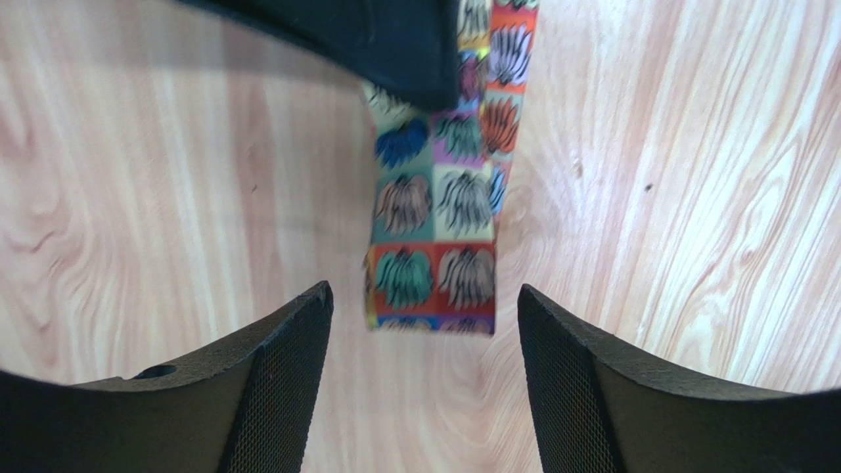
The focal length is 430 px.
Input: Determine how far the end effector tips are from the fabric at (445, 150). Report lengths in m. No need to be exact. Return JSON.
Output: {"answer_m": 0.05}
